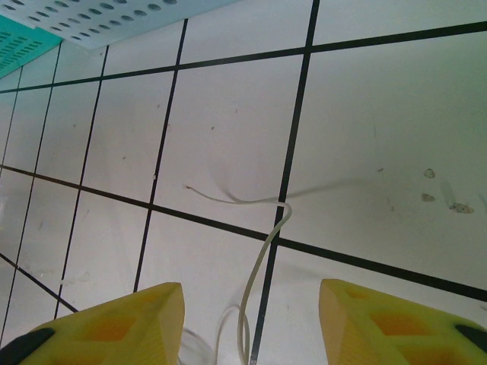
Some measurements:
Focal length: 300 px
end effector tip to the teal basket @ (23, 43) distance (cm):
36.6
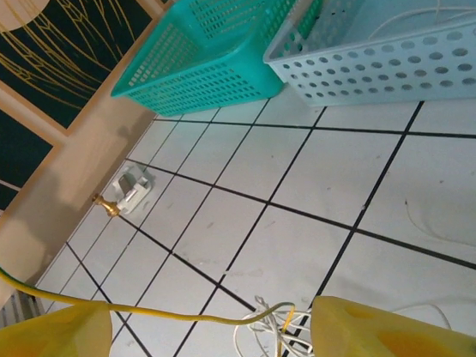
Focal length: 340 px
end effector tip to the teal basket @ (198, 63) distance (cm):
37.4
